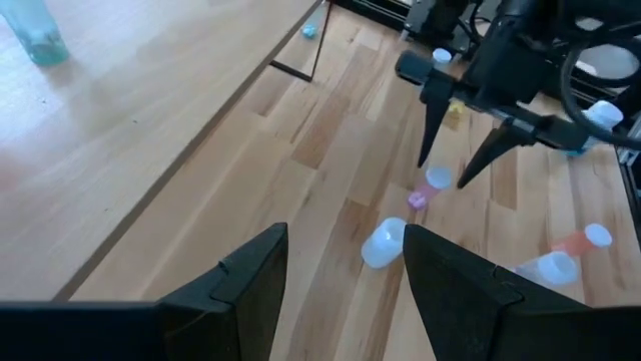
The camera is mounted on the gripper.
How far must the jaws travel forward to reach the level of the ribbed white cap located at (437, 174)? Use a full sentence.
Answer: The forward distance from the fingertips along the gripper's pointing direction to the ribbed white cap located at (437, 174) is 241 mm.
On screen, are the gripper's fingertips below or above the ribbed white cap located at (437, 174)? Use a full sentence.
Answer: The gripper's fingertips appear below the ribbed white cap located at (437, 174) in the camera image.
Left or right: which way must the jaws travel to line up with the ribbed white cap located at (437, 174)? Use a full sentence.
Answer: The lateral correction needed for the ribbed white cap located at (437, 174) is to the right.
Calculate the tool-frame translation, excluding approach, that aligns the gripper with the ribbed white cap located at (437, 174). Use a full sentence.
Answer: The sideways and vertical offset from the gripper's axis to the ribbed white cap located at (437, 174) is 114 mm to the right and 57 mm down.
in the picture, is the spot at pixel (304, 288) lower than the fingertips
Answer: Yes.
